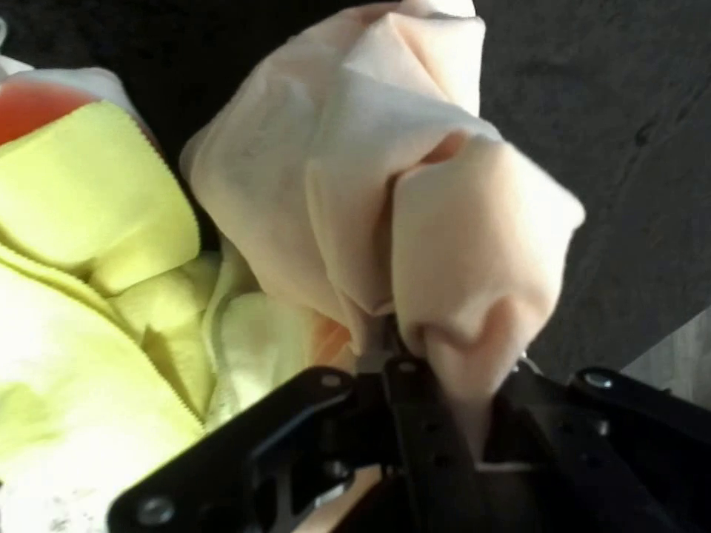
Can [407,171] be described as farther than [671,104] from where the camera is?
No

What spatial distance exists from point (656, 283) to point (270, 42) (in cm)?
45.0

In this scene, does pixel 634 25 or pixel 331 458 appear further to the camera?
pixel 634 25

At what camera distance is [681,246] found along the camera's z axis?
0.549 metres

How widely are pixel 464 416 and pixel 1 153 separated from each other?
0.207 m

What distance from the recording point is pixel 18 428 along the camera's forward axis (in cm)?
24.2

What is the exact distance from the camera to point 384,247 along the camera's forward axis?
14.6cm

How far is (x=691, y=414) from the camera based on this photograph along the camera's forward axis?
0.112 meters

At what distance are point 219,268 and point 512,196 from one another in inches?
7.64

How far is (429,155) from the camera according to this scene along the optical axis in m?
0.139

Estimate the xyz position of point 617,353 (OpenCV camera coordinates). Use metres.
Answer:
(0.271, 0.091, 0.579)

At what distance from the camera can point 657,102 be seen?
0.453m

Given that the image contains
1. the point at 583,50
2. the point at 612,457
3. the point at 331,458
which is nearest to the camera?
the point at 612,457

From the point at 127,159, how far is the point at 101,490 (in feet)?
0.552

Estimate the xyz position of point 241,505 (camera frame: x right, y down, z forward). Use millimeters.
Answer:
(-19, 39, 88)

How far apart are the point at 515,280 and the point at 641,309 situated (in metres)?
0.508

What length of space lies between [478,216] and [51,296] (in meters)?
0.190

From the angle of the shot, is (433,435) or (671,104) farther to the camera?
(671,104)

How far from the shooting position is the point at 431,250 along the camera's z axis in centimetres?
13.1

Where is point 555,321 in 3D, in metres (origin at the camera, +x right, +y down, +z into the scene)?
(0.184, 0.051, 0.513)

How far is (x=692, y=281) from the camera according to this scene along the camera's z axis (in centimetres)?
58.6

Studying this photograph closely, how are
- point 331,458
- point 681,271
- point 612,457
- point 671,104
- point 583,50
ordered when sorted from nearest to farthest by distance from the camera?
point 612,457
point 331,458
point 583,50
point 671,104
point 681,271

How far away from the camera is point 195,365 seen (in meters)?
0.280
